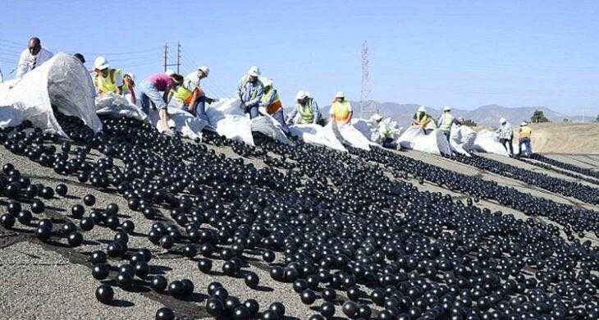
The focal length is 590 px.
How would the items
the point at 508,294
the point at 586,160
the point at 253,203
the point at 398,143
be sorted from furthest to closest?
1. the point at 586,160
2. the point at 398,143
3. the point at 253,203
4. the point at 508,294

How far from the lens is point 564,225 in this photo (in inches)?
397

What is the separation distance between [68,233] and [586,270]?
564 centimetres

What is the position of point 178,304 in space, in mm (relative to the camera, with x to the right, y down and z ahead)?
(-765, 915, 3709)

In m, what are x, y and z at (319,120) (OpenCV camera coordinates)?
(0.61, -1.21, 17.88)

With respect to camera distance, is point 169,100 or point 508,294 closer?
point 508,294

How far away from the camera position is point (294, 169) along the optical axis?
10.2 m

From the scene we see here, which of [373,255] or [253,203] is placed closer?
[373,255]

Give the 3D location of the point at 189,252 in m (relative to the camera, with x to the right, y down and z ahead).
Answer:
(-0.87, 0.73, 4.62)

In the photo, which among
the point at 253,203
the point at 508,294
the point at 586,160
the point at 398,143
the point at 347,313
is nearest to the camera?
the point at 347,313

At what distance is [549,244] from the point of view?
7891 mm

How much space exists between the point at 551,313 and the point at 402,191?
16.3 feet

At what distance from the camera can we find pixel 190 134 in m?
11.6

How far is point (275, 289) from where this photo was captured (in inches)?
173

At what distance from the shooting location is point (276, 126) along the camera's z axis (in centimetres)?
1354

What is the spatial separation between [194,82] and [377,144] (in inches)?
276

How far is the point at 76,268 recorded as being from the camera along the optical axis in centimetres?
398

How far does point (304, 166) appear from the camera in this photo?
10.4m

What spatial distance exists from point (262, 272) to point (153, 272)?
887 mm

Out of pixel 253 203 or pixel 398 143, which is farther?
pixel 398 143

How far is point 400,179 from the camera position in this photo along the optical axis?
1191 cm

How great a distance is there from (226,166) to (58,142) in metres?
2.28

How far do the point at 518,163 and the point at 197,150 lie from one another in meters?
16.3
